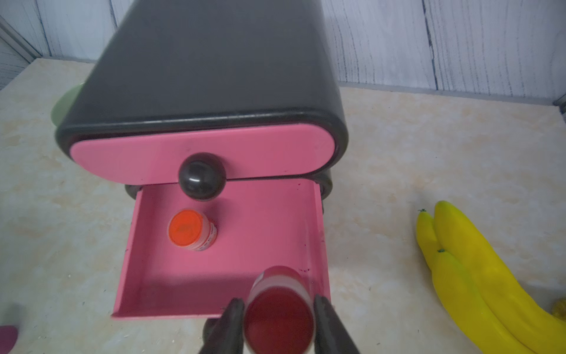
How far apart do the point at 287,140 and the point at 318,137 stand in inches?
0.78

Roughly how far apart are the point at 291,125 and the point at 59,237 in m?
0.38

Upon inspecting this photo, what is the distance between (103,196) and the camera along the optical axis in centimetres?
30.6

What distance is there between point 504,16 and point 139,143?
439mm

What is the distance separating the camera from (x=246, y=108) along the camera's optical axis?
4.55 inches

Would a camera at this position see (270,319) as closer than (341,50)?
Yes

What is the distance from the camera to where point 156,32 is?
161 mm

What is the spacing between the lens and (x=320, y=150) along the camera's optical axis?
0.442ft

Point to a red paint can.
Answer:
(278, 312)

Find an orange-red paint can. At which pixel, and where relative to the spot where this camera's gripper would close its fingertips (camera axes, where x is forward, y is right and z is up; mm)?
[188,229], offset (75, -79, 16)

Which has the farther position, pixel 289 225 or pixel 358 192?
pixel 358 192

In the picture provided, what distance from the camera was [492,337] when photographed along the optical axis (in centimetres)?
16.7

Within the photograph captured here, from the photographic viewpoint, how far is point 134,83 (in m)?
0.13

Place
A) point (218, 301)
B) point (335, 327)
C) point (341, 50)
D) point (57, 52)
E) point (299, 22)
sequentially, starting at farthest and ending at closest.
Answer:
point (57, 52), point (341, 50), point (218, 301), point (299, 22), point (335, 327)

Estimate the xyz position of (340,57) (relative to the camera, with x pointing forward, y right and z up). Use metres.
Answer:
(0.342, 0.105, 0.206)

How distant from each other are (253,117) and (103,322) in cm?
29.4

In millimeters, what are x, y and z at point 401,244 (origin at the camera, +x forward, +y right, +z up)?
(247, 152, -67)

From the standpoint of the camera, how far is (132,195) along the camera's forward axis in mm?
188

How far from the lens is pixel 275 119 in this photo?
114 millimetres
